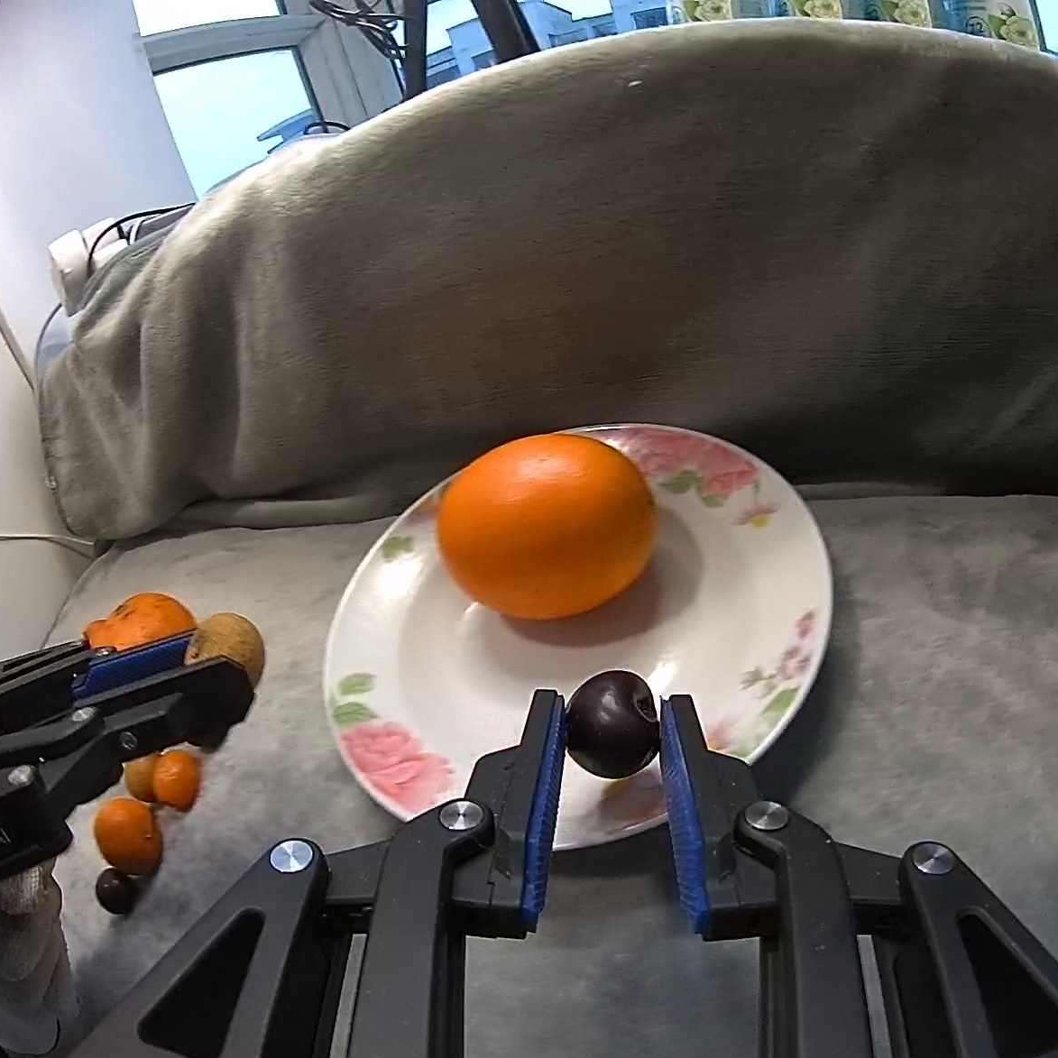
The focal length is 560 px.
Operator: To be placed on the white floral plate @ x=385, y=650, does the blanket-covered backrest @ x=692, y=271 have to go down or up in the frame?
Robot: down
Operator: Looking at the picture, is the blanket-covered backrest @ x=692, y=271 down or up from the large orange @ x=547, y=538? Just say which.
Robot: up
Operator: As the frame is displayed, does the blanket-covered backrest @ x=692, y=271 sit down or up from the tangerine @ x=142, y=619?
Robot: up
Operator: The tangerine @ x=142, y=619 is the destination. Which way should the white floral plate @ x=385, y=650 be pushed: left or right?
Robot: left
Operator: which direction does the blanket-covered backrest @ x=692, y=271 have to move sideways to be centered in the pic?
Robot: left
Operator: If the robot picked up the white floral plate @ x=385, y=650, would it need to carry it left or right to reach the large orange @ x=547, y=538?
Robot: right
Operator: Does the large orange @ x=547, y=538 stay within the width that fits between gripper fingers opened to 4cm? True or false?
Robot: False
